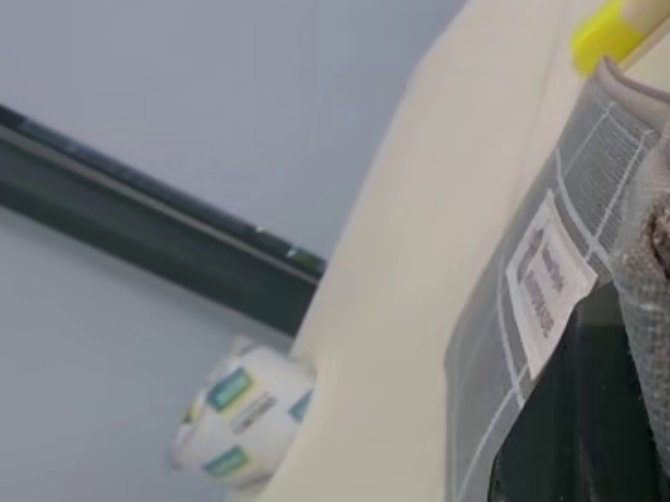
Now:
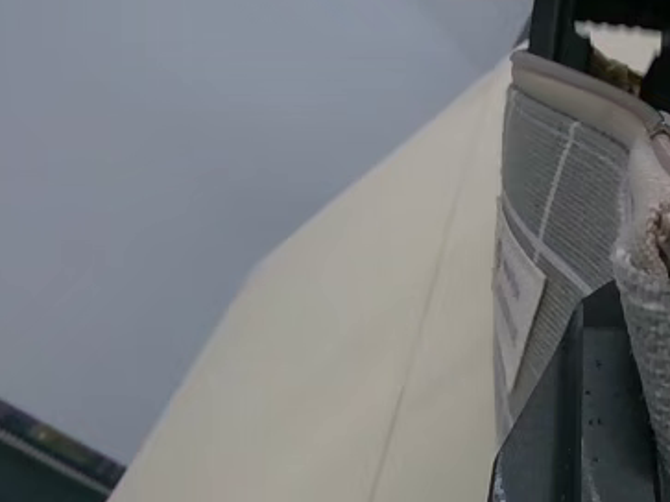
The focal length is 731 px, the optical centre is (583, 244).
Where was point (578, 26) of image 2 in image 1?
out of view
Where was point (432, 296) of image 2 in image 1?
[552, 84]
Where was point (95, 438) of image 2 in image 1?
[307, 241]
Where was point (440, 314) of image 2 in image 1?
[557, 104]
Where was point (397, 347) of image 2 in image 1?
[519, 143]
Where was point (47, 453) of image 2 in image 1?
[270, 255]
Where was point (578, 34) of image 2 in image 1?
out of view
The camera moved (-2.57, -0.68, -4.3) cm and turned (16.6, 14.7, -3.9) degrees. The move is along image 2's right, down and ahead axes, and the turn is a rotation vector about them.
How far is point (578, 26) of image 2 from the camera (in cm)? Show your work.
Match in image 1: out of view, so can't triangulate
Estimated depth ≈ 17.4 cm
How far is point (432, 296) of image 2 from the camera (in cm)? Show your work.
Match in image 1: (552, 84)
Lens distortion: small
Without the rotation = (552, 84) rotated by (-16.6, -14.7, 3.9) degrees = (363, 289)
Parallax in x = 363 - 432 = -69 px
Pixels from centre = 363 - 583 = -220 px
Depth = (focal length × move right - pixels from centre × move ahead) / parallax = (731 × (-2.57) - (-220) × (-4.3)) / (-69) = (-1878.67 - 946) / (-69) = -2824.67 / (-69) = 40.9 cm
